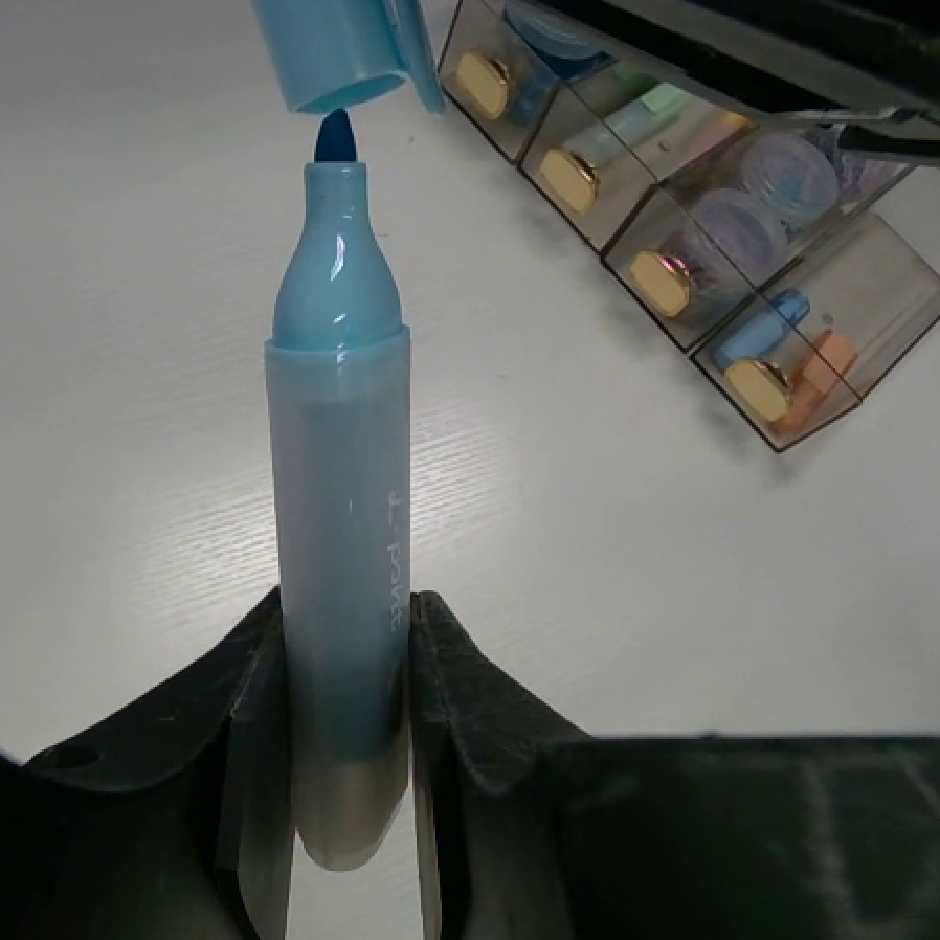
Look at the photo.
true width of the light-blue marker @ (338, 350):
0.7 inches
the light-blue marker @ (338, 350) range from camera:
3.6 inches
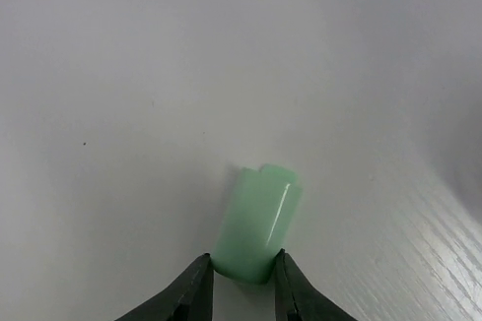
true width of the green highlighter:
0.9 inches
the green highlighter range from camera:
5.5 inches
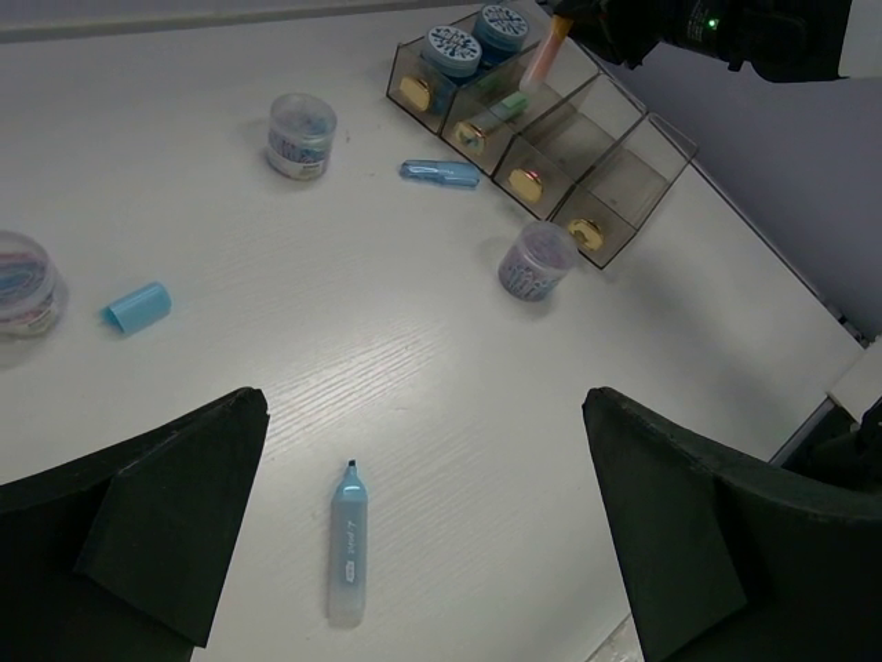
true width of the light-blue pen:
0.9 inches
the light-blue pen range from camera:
13.5 inches
